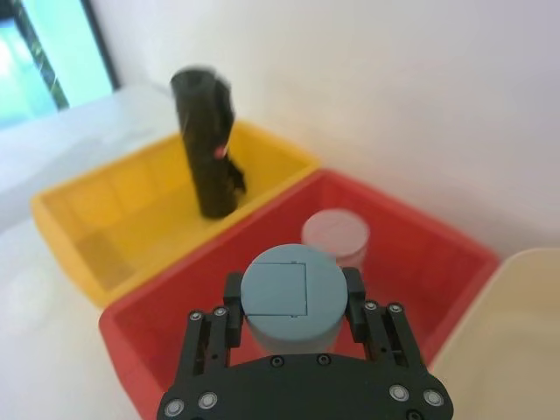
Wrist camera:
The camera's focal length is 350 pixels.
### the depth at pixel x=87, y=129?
0.565 m

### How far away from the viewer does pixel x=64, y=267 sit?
0.268 m

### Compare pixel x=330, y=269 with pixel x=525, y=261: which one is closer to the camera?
Pixel x=330, y=269

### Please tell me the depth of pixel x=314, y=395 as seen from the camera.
0.102 m

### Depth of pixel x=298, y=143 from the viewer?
0.470 m

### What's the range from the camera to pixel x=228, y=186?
0.372 m

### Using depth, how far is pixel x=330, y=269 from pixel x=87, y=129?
0.554 m

